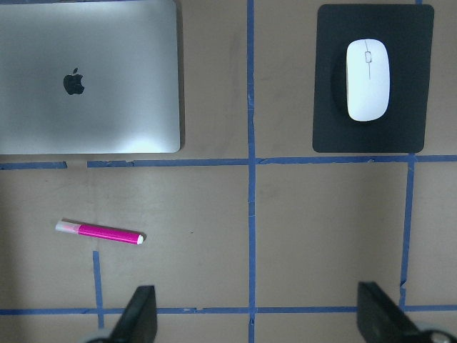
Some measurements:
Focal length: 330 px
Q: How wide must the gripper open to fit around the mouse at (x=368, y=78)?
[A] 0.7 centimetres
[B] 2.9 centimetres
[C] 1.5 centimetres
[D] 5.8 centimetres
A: D
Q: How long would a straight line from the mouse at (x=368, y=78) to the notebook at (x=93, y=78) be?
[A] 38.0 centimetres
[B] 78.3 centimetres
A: A
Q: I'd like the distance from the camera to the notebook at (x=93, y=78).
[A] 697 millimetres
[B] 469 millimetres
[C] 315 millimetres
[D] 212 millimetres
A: B
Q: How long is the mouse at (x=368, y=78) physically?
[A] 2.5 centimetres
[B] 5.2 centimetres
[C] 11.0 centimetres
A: C
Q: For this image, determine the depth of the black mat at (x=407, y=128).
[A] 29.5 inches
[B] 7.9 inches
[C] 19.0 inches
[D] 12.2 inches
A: C
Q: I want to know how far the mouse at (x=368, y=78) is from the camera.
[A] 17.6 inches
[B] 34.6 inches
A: A
